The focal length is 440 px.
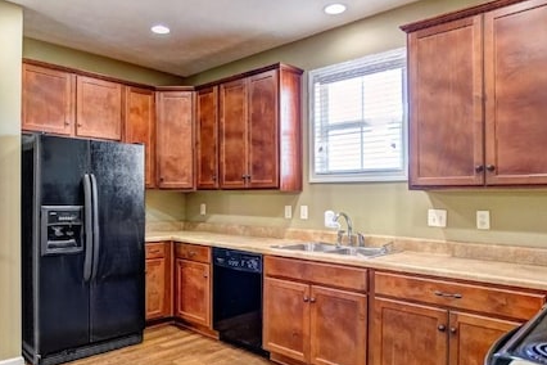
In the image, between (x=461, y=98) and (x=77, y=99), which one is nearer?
(x=461, y=98)

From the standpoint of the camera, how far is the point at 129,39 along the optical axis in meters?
3.94

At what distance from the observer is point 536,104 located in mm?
2455

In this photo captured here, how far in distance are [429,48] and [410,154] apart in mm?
658

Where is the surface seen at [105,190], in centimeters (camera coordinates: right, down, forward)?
(-135, 7, 347)

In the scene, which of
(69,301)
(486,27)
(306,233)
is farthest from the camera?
(306,233)

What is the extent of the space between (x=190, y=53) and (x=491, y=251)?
3152mm

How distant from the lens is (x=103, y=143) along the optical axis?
3487 millimetres

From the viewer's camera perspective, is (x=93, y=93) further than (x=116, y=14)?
Yes

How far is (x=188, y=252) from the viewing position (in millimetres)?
4082

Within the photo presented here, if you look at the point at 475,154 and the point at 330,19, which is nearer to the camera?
the point at 475,154

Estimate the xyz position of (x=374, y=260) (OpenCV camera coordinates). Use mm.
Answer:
(614, 480, 2760)

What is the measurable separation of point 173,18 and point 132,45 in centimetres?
78

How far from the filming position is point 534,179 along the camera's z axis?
2.46 metres

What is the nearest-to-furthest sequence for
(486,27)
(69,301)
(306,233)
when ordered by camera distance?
1. (486,27)
2. (69,301)
3. (306,233)

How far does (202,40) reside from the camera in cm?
404

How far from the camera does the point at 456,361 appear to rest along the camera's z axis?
7.82 ft

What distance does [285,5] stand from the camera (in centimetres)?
333

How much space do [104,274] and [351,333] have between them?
1.96 m

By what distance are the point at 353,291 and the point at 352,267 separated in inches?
5.7

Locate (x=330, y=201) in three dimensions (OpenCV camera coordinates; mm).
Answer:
(470, 160, 3752)

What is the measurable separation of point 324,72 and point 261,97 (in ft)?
1.87

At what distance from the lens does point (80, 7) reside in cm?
324
